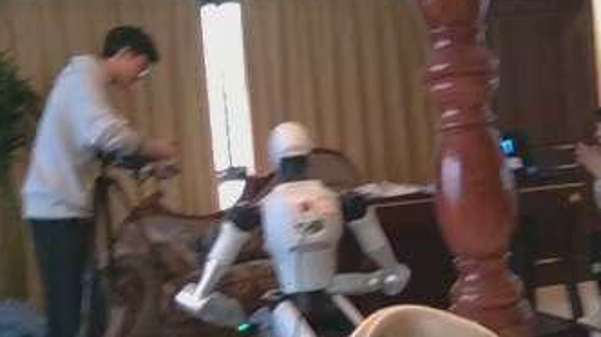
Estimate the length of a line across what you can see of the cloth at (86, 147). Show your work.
Physical size ≈ 57.0 cm
Edge pixels: (69, 217), (104, 76)
Size in pixels = √((104 - 69)² + (217 - 76)²) = 145 px
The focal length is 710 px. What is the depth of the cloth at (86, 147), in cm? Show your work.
Distance = focal length × physical size / size in pixels = 710 × 57.0 / 145 = 279.1 cm
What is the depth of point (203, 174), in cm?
488.6
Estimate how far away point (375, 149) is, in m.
5.224
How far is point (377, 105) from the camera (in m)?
5.225
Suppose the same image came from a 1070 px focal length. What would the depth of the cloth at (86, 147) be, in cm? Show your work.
Distance = focal length × physical size / size in pixels = 1070 × 57.0 / 145 = 420.6 cm
